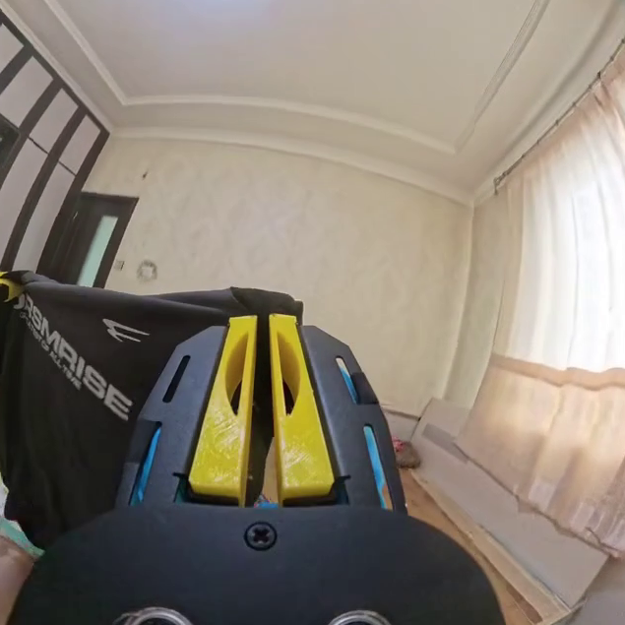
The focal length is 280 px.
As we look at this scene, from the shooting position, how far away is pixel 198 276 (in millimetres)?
2749

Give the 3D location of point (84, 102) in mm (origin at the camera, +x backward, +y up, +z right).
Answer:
(-2369, 3125, -3086)

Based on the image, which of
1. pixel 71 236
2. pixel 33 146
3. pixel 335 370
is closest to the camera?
pixel 335 370

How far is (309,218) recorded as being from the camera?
111.93 inches

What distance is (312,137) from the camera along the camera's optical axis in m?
2.858

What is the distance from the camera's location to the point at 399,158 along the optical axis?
281.2 centimetres

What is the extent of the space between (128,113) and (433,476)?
5.548 m

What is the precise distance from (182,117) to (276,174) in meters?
1.594

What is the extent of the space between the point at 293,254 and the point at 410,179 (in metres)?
1.632

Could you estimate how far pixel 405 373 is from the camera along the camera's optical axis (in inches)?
104.97

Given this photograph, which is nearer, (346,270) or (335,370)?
(335,370)

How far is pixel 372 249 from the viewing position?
9.198 ft

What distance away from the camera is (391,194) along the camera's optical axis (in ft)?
9.504

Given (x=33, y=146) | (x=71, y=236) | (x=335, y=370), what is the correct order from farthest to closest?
(x=71, y=236) > (x=33, y=146) > (x=335, y=370)

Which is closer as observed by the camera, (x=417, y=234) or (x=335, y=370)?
(x=335, y=370)

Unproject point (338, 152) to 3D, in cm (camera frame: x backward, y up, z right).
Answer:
(-296.0, 185.7, 36.2)

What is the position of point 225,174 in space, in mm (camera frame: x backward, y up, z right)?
(-2933, 1643, -969)

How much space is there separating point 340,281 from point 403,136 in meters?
1.649

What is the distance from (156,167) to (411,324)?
362.7 centimetres

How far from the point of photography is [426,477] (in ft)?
6.361

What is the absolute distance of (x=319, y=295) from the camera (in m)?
2.735

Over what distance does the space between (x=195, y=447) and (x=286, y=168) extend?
3.336 metres
